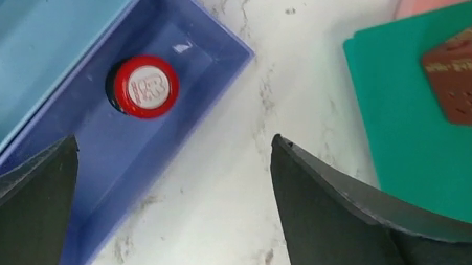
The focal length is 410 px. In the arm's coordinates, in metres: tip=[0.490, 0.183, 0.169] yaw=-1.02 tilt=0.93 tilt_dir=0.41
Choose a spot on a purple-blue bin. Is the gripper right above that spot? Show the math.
Purple-blue bin: pixel (125, 153)
Going straight down, the gripper lands at: (137, 130)
Error right in the image ≈ -0.009 m
Error up in the image ≈ -0.015 m
Image right, in the arm's axes = (cos(yaw), sin(yaw)) = (cos(-1.02), sin(-1.02)) = (0.523, -0.852)
Image up, in the arm's axes = (-sin(yaw), cos(yaw)) = (0.852, 0.523)
Move = error right × image right + error up × image up = -0.009 × (0.523, -0.852) + (-0.015) × (0.852, 0.523) = (-0.017, 0.000) m
New position = tip + move = (0.490, 0.183) + (-0.017, 0.000) = (0.473, 0.183) m
Length of the move = √((-0.017)² + 0.000²) = 0.017 m
Lined up (within 0.02 m)? 0.017 < 0.02, so yes
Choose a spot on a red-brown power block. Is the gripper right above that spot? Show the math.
Red-brown power block: pixel (469, 69)
Going straight down, the gripper lands at: (137, 130)
Error right in the image ≈ 0.207 m
Error up in the image ≈ 0.039 m
Image right, in the arm's axes = (cos(yaw), sin(yaw)) = (cos(-1.02), sin(-1.02)) = (0.523, -0.852)
Image up, in the arm's axes = (-sin(yaw), cos(yaw)) = (0.852, 0.523)
Move = error right × image right + error up × image up = 0.207 × (0.523, -0.852) + 0.039 × (0.852, 0.523) = (0.141, -0.156) m
New position = tip + move = (0.490, 0.183) + (0.141, -0.156) = (0.631, 0.027) m
Length of the move = √(0.141² + (-0.156)²) = 0.210 m
Lined up (within 0.02 m)? 0.210 ≥ 0.02, so no
